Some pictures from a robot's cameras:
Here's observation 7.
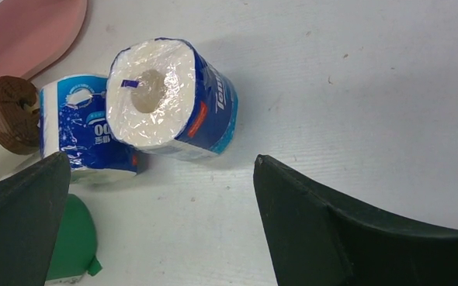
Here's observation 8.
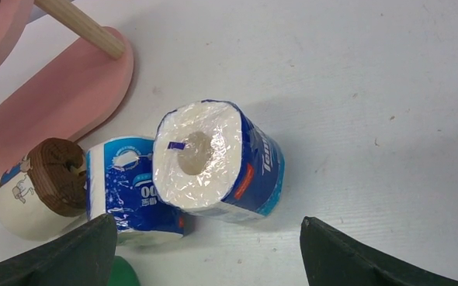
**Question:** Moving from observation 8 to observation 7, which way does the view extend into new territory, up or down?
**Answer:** down

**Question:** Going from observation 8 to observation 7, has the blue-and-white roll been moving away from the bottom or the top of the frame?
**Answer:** the bottom

